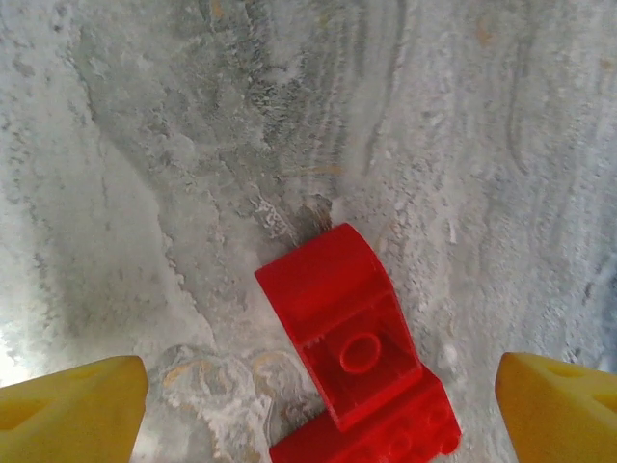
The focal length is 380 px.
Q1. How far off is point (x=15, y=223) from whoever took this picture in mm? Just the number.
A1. 89

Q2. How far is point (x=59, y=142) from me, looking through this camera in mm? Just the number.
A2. 88

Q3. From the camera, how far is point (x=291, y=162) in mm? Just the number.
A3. 110

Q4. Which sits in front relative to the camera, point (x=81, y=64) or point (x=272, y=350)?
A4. point (x=81, y=64)

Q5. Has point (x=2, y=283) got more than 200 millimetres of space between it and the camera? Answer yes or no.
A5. No

